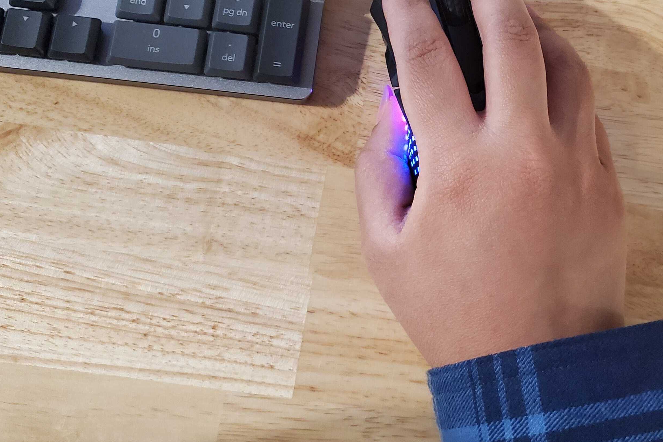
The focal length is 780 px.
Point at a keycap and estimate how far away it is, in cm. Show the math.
Pixel: (157, 47)
Endpoints: (111, 42), (204, 51)
Span in the image = √((204 - 111)² + (51 - 42)²) = 93 px
Real span ≈ 3.7 cm
Distance from the camera = focal length · real span / span in the image = 780 · 3.7 / 93 = 31.0 cm
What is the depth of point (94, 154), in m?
0.323
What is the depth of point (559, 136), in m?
0.297
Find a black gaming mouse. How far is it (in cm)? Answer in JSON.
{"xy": [453, 28], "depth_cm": 30.2}
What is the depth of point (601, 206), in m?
0.300
